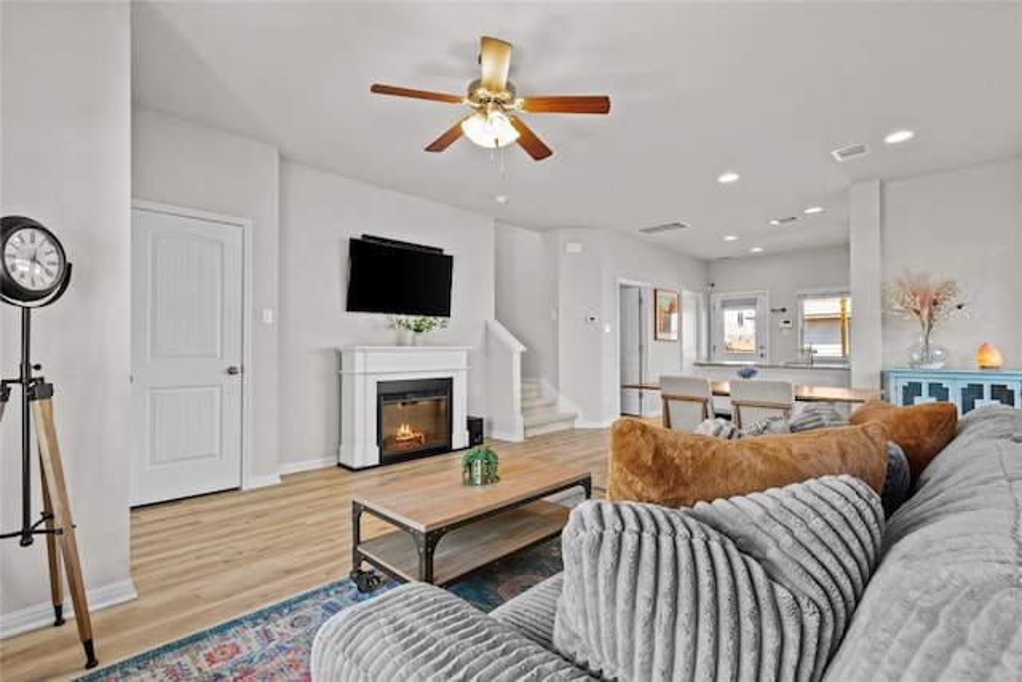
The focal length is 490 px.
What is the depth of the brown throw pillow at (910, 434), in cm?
118.3
